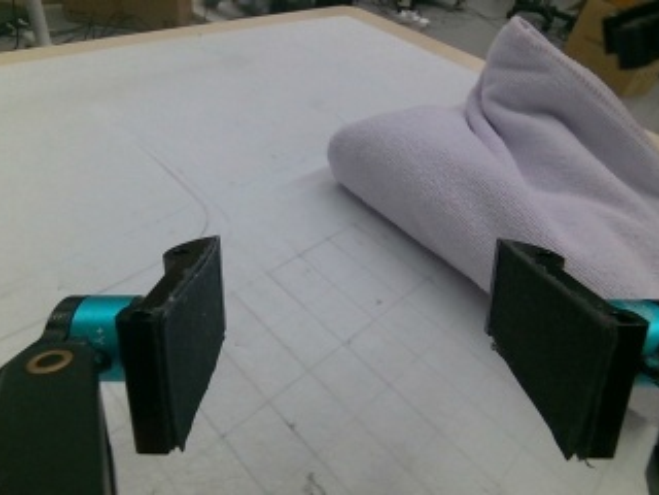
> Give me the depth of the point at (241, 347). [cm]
around 16.9 cm
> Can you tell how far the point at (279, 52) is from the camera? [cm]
around 39.6 cm
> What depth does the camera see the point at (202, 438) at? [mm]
around 142 mm
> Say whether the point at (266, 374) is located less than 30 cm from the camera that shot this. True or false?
true
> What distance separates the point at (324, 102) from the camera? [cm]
around 33.8 cm
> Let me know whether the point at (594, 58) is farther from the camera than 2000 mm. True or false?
true
